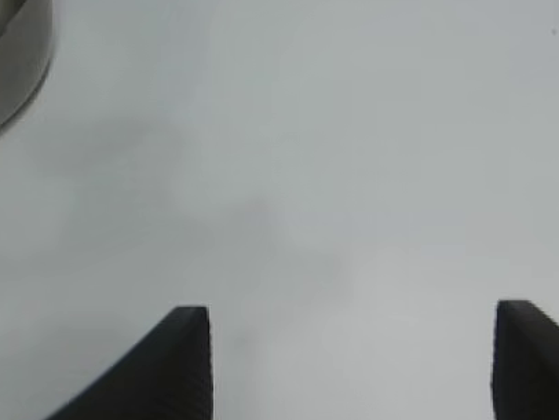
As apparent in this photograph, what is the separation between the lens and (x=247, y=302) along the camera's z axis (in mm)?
361

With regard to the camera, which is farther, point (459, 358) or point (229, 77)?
point (229, 77)

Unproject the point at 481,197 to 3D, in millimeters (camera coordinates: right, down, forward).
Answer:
(113, -7, 389)

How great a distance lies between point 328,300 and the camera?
0.36 m

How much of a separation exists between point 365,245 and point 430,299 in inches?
1.79

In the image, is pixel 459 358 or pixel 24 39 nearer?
pixel 459 358

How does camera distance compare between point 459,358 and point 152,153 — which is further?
point 152,153

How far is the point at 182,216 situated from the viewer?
1.302 feet

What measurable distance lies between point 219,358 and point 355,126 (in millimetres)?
167

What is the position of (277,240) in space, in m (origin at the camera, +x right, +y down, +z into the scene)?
(-0.001, 0.016, 0.382)

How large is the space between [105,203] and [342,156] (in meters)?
0.14

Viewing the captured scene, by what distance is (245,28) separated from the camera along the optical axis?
1.617 feet

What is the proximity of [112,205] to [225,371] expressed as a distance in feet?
0.40

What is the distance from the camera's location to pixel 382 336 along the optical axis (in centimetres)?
34.3

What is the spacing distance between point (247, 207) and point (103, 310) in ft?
0.30

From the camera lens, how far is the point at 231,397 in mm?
332

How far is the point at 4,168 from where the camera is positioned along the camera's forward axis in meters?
0.43

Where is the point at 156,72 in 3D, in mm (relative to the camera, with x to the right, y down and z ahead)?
(-81, -91, 471)

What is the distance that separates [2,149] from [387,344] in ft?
0.85

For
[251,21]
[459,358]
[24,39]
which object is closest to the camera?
[459,358]

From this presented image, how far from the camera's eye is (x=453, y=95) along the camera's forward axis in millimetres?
439

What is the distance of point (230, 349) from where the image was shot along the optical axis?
34.7 cm

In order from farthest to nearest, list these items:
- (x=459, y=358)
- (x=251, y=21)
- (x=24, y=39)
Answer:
(x=251, y=21), (x=24, y=39), (x=459, y=358)
